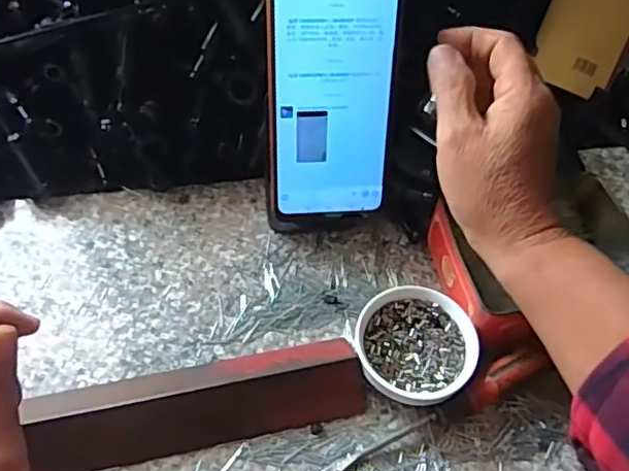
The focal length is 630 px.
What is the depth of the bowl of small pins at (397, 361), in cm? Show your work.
Edge pixels: (353, 343), (479, 343)
Actual size ≈ 7.7 cm
Size in pixels = 479 − 353 = 126 px
Depth = focal length × actual size ÷ size in pixels = 630 × 7.7 ÷ 126 = 38.5 cm
